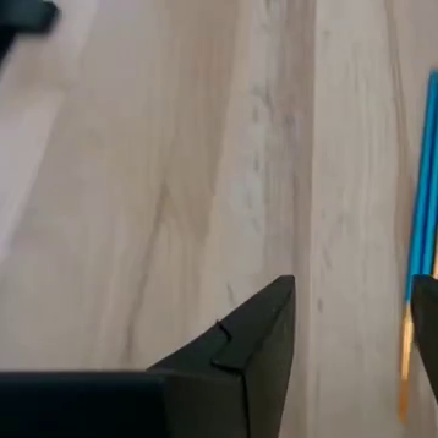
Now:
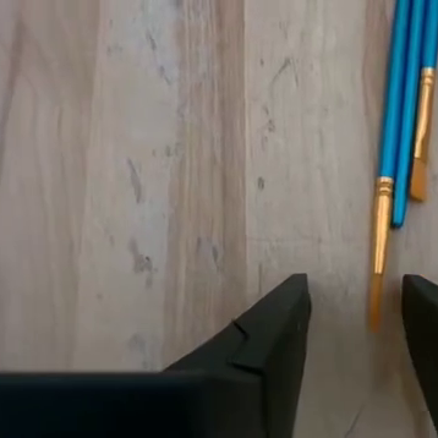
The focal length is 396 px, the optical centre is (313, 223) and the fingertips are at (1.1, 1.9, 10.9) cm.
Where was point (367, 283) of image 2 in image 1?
[396, 385]
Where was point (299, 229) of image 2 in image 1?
[345, 340]
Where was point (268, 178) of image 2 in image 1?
[325, 300]
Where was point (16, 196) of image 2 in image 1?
[155, 308]
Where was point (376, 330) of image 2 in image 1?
[402, 422]
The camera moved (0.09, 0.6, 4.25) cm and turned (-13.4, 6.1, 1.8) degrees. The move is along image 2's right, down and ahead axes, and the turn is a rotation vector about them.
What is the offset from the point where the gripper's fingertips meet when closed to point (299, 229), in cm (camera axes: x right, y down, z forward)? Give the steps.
Match in image 1: (345, 340)
Lens distortion: small
Corrected for the turn = (345, 340) rotated by (13.4, -6.1, -1.8) degrees = (304, 244)
Disparity in y = 244 − 229 = 15 px
Pixels from centre = 244 − 223 = 21 px
Depth = (focal length × move down − pixels from centre × move ahead) ÷ disparity = (396 × 0.6 − 21 × 4.25) ÷ 15 = (237.6 − 89.25) ÷ 15 = 148.35 ÷ 15 = 9.9 cm
Right of the camera = (x − centre x) × depth ÷ focal length = (299 − 313) × 9.9 ÷ 396 = -0.3 cm
Down from the camera = (y − centre y) × depth ÷ focal length = (229 − 223) × 9.9 ÷ 396 = 0.2 cm
From the fingertips = (right, down, depth) − fingertips = (-0.3, 0.2, 9.9) − (1.1, 1.9, 10.9) = (-1.4, -1.7, -1.0) cm
Would closing now pinch that exact spot? no
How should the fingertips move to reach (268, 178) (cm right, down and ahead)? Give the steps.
Match in image 1: (325, 300)
Lens distortion: small
Corrected for the turn = (325, 300) rotated by (13.4, -6.1, -1.8) degrees = (284, 207)
Disparity in y = 207 − 178 = 29 px
Pixels from centre = 207 − 223 = -16 px
Depth = (focal length × move down − pixels from centre × move ahead) ÷ disparity = (396 × 0.6 − (-16) × 4.25) ÷ 29 = (237.6 − (-68)) ÷ 29 = 305.6 ÷ 29 = 10.5 cm
Right of the camera = (x − centre x) × depth ÷ focal length = (268 − 313) × 10.5 ÷ 396 = -1.2 cm
Down from the camera = (y − centre y) × depth ÷ focal length = (178 − 223) × 10.5 ÷ 396 = -1.2 cm
From the fingertips = (right, down, depth) − fingertips = (-1.2, -1.2, 10.5) − (1.1, 1.9, 10.9) = (-2.3, -3.1, -0.4) cm
Would closing now pinch that exact spot? no
